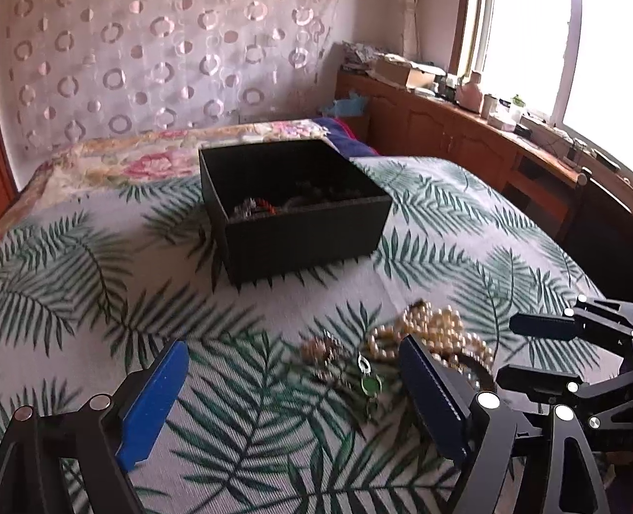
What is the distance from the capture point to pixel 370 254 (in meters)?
0.254

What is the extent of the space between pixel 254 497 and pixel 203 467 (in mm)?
30

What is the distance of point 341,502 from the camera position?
11.1 centimetres

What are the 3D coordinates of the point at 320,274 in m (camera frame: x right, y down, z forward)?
(0.003, 0.014, 0.229)

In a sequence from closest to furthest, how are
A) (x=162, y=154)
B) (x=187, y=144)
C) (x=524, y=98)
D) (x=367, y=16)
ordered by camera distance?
(x=162, y=154) < (x=187, y=144) < (x=524, y=98) < (x=367, y=16)

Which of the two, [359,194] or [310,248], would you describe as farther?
[359,194]

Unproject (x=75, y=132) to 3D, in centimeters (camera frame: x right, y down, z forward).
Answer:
(-155.8, -83.4, 136.9)

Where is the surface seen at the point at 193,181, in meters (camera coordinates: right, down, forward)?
(-0.139, -0.087, 0.315)

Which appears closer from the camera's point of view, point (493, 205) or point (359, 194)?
point (359, 194)

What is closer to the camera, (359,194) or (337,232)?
(337,232)

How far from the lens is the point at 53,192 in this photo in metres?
0.676

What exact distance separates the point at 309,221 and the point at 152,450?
16.9 cm

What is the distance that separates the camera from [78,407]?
117 millimetres

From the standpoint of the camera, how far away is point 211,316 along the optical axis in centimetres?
18.6

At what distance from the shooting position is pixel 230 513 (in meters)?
0.099

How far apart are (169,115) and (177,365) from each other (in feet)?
6.789

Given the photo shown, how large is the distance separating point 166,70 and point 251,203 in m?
1.877

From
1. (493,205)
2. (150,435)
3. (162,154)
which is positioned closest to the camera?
(150,435)

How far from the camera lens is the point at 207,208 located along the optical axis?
26.4 centimetres

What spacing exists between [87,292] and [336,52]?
2329 mm

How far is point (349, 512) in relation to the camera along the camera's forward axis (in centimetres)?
10.7

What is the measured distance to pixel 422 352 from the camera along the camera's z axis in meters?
0.098

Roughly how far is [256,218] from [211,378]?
9.8 centimetres
